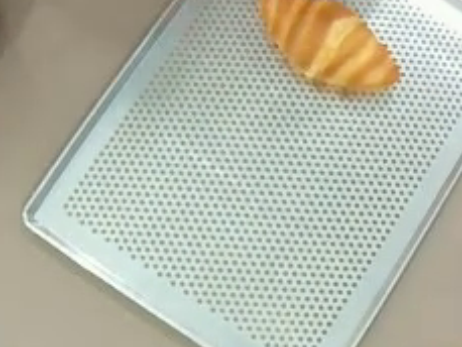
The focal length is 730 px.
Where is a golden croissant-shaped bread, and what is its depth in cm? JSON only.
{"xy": [319, 35], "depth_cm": 61.3}
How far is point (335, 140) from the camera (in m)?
0.647
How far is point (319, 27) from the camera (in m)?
0.613
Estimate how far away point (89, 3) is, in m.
0.671
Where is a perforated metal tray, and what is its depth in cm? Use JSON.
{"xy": [251, 202], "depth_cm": 64.0}
